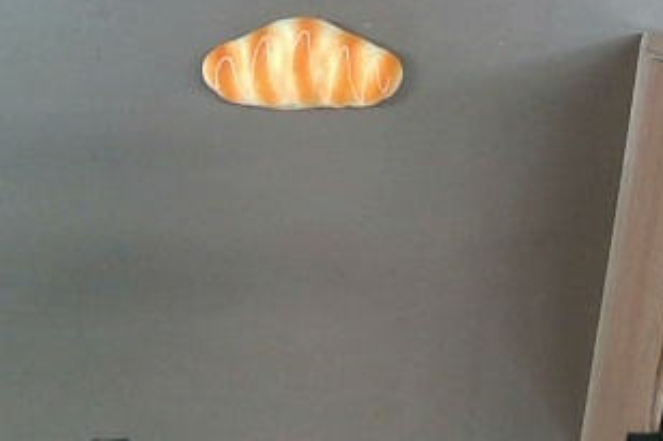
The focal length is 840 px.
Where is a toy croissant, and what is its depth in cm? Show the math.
Location: (304, 67)
Edge pixels: (203, 63), (401, 63)
Size in the image = 401 - 203 = 198 px
Real size: about 13.6 cm
Distance from the camera = focal length * real size / size in the image = 840 * 13.6 / 198 = 57.7 cm
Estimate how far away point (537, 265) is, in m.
0.627
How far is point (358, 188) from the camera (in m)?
0.616
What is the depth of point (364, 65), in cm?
57.3
